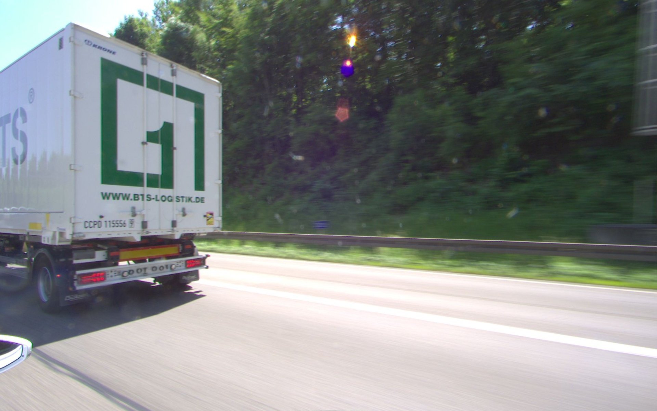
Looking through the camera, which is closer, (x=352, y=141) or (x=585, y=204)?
(x=585, y=204)

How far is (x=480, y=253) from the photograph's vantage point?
9.88 m

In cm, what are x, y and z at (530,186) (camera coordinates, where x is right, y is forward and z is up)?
(724, 1205, 86)

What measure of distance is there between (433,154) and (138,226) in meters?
15.2

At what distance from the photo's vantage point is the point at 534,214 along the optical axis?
11.5 metres

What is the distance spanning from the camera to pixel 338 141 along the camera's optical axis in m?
22.7

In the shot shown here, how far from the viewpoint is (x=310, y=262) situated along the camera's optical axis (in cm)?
1035

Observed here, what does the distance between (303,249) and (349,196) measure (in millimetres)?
4968

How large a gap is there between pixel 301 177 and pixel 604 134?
13.8 meters

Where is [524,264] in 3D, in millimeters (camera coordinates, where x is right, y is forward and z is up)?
(4941, 8471, -1271)

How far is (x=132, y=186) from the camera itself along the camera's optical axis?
4.68 m

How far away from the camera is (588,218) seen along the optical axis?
10.3 meters

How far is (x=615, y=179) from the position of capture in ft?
37.6

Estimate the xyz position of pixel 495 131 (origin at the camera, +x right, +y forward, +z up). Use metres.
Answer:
(7.27, 14.65, 3.38)

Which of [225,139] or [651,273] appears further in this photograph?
[651,273]

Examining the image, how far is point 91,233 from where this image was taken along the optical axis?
4252mm

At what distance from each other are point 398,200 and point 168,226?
1111cm

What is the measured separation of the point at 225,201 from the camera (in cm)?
606

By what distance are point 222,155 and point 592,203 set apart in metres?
10.9

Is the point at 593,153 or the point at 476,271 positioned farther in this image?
the point at 593,153

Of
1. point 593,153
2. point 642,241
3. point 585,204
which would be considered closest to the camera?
point 642,241

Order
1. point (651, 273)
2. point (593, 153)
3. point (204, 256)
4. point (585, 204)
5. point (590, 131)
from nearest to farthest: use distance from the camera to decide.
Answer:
point (204, 256), point (651, 273), point (585, 204), point (593, 153), point (590, 131)

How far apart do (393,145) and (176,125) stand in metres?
13.6
